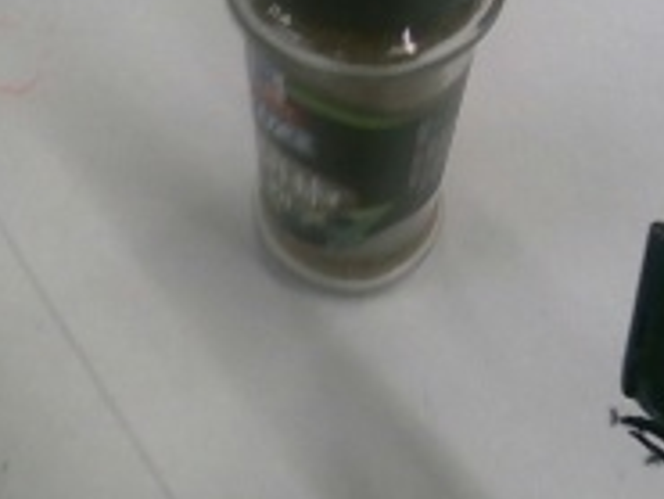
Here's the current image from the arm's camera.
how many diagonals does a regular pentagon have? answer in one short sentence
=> a regular pentagon has five diagonals.
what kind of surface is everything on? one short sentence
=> it's a plain, whitish flat surface with a thin line running across part of it.
Work out which of the jar at column 360, row 55 and the surface at column 213, row 192 is closer to the camera.
=> The jar at column 360, row 55
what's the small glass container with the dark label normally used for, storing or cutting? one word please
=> storing
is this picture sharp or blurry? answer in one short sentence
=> it's pretty blurry, so the writing on the label is hard to read.
